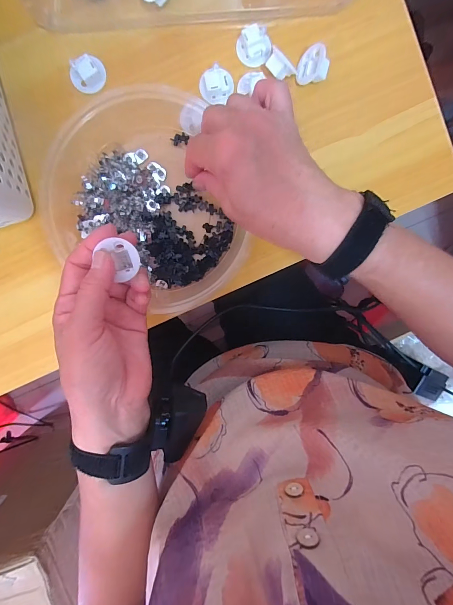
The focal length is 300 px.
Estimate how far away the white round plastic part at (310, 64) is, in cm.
28.7
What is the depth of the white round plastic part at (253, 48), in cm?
28.7
